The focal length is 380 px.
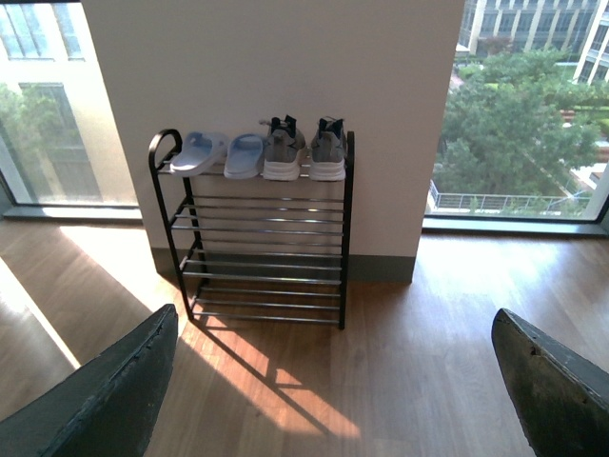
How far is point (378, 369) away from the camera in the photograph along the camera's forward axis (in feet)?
3.30

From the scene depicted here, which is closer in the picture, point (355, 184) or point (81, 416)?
point (81, 416)

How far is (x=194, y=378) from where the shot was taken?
0.97 m

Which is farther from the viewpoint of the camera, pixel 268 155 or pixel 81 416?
pixel 268 155

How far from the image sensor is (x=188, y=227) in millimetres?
1213

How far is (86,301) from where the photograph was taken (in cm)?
124.6

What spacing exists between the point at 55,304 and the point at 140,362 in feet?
4.63

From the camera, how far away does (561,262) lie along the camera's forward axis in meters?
1.43

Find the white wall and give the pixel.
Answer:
(285,57)

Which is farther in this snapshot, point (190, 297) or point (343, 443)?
point (190, 297)

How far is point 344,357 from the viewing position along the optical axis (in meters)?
1.03

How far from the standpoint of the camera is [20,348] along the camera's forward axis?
1084mm

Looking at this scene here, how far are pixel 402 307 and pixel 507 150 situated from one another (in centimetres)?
74.9

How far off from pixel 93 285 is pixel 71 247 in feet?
1.01

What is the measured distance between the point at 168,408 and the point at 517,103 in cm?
145.7

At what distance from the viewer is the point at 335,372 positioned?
0.99m

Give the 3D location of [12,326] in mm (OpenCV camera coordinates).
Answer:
(-900, 287, 1157)

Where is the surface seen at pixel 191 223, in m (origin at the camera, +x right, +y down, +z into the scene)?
(-0.369, -0.032, 1.238)
